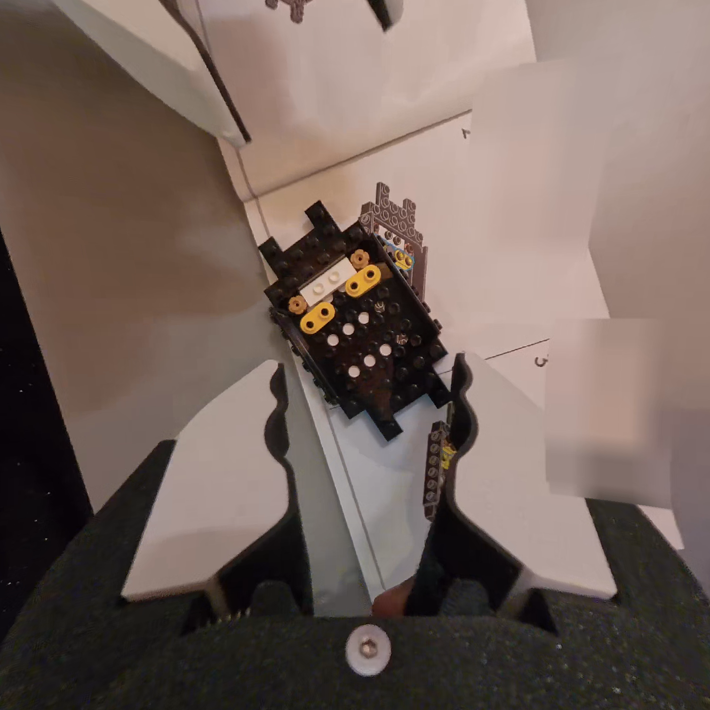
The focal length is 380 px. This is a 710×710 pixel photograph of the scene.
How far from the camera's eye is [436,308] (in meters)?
0.16

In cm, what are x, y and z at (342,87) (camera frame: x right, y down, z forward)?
(-0.5, -10.9, 16.9)

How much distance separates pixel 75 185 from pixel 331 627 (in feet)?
0.74

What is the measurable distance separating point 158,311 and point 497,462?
0.17 metres

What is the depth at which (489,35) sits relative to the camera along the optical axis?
0.16 metres

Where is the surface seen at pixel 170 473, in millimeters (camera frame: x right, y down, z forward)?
(-39, 26, 81)

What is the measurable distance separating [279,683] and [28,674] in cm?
3.5

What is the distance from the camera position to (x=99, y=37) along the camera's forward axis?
0.10 metres

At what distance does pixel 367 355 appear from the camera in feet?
0.52

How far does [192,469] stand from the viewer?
8.2 centimetres

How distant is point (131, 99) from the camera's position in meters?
0.19

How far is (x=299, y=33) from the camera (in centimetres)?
17.4

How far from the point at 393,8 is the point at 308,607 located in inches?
8.49

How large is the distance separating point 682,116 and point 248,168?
17.2 centimetres

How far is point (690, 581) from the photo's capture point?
5.5 centimetres

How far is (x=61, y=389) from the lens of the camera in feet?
0.64

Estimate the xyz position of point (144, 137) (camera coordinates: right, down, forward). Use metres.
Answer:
(-0.095, -0.097, 0.189)
